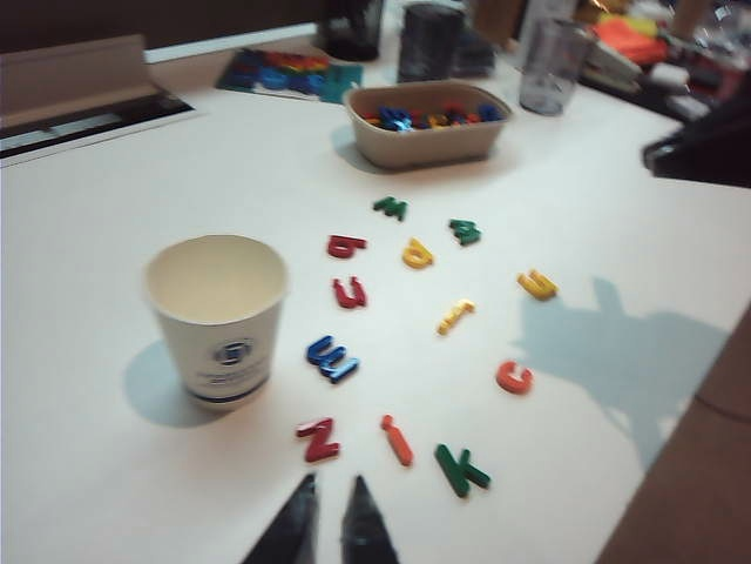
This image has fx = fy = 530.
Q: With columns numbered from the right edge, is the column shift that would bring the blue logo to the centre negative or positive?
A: negative
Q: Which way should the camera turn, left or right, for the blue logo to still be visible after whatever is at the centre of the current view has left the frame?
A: left
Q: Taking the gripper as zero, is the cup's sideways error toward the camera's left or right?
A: left
